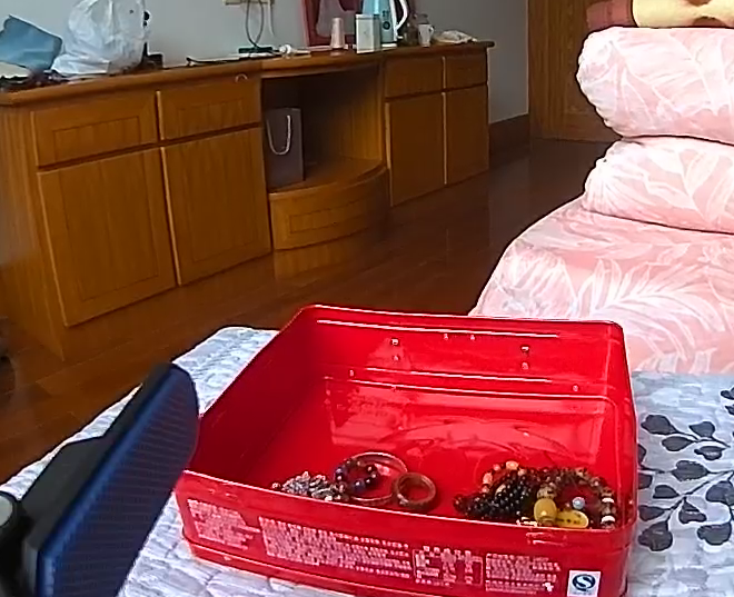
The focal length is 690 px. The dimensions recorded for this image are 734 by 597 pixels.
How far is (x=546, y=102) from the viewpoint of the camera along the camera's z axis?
4147 mm

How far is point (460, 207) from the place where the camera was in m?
2.779

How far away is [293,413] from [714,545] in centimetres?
30.9

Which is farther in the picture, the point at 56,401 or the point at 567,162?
the point at 567,162

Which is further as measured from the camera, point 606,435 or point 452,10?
point 452,10

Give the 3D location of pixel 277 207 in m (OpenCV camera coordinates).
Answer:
(-0.284, -0.280, 2.135)

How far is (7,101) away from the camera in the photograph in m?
1.451

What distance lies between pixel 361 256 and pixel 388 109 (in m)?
0.592

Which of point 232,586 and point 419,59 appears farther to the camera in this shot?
point 419,59

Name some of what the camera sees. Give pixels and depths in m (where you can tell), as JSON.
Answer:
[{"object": "beads", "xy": [545, 498], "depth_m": 0.372}, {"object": "rings", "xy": [378, 481]}]

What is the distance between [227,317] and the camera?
6.226 feet

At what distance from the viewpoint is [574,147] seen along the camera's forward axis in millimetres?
3808

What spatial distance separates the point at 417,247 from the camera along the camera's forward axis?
7.775 feet

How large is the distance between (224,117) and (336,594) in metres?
1.737

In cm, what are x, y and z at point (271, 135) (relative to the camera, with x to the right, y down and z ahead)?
(-30.8, -50.7, 211.3)

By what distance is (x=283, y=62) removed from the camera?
199.9 centimetres

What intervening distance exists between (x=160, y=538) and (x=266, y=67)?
1783 mm

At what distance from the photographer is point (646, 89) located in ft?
3.089
